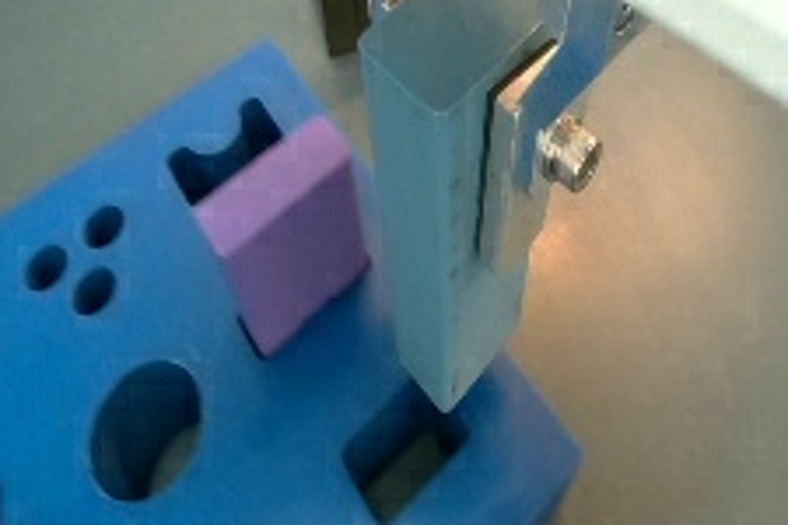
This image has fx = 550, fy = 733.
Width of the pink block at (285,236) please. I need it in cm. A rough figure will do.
5 cm
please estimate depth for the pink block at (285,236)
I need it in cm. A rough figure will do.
19 cm
